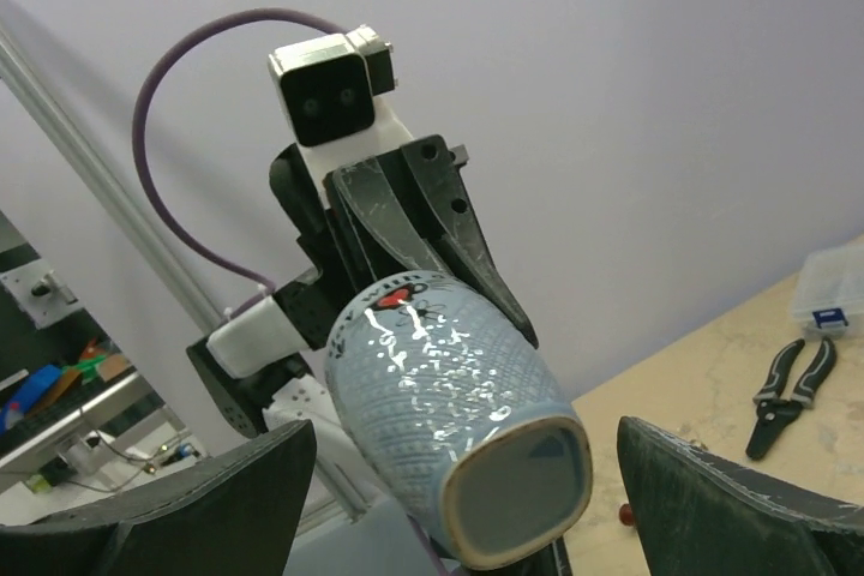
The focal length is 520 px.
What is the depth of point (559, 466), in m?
0.129
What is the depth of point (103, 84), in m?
0.663
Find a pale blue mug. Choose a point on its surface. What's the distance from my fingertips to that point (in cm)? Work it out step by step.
Where the fingertips would meet: pixel (461, 423), depth ≈ 14.6 cm
Pale blue mug: pixel (459, 419), depth ≈ 12.4 cm
Ahead = object depth - fingertip depth = 12.4 - 14.6 = -2.2 cm
Right of the fingertips ≈ 0.0 cm
Down from the fingertips ≈ -0.6 cm
Total distance = √(ahead² + right² + down²) = √((-2.2)² + 0.0² + (-0.6)²) = 2.3 cm
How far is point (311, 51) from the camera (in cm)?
24.0
